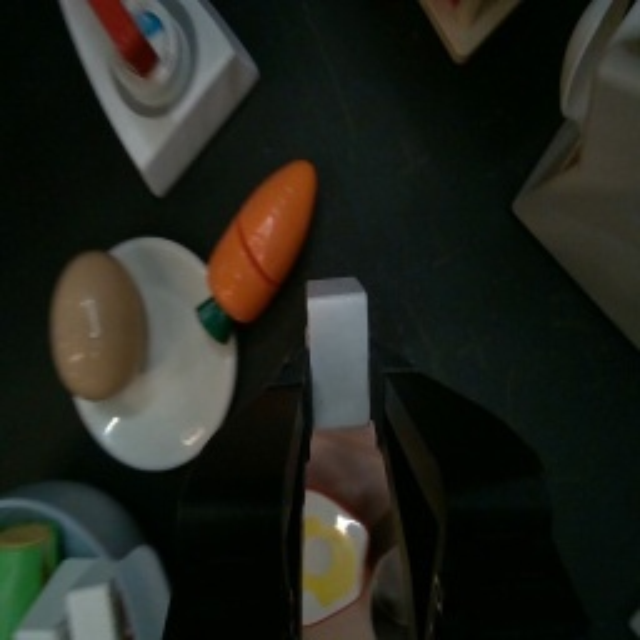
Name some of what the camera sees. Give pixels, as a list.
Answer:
- white plate (171, 403)
- egg (96, 323)
- orange carrot (263, 238)

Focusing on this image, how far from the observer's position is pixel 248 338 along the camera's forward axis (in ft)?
0.813
